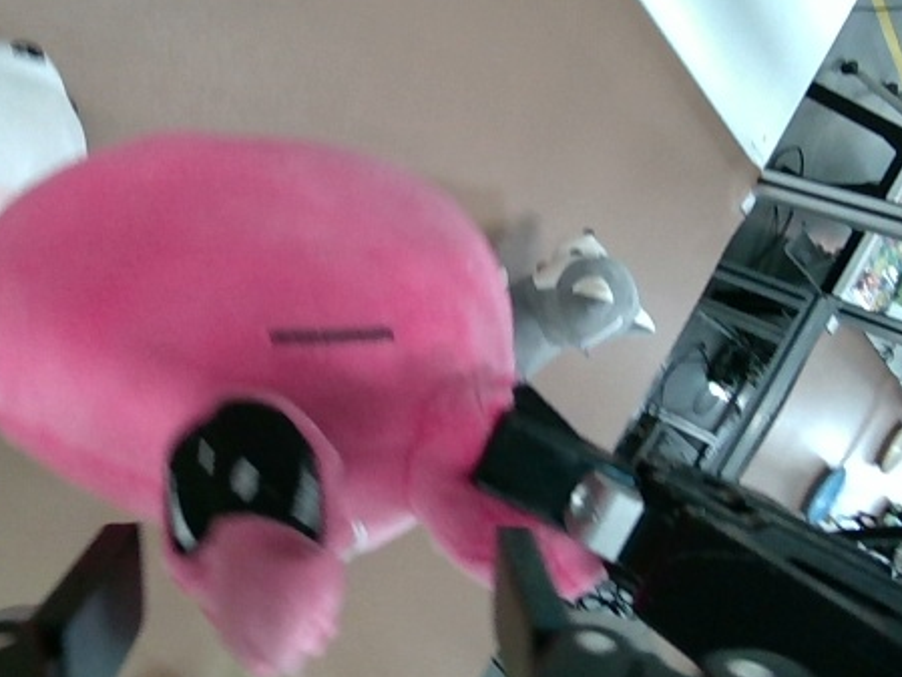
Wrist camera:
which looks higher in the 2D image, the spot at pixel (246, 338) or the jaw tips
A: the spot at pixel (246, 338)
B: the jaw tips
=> A: the spot at pixel (246, 338)
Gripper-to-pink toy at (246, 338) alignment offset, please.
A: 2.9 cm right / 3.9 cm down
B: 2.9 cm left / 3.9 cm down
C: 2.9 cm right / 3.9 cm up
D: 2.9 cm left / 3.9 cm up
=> D: 2.9 cm left / 3.9 cm up
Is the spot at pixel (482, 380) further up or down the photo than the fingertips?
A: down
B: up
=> B: up
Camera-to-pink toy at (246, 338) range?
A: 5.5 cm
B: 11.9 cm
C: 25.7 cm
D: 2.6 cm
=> C: 25.7 cm
